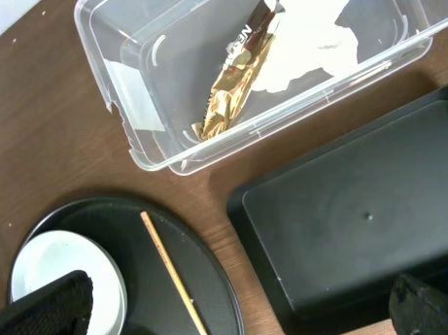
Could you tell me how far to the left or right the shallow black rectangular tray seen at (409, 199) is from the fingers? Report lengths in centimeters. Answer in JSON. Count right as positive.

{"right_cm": 18.0}

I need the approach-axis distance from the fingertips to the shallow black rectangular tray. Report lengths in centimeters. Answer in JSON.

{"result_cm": 22.2}

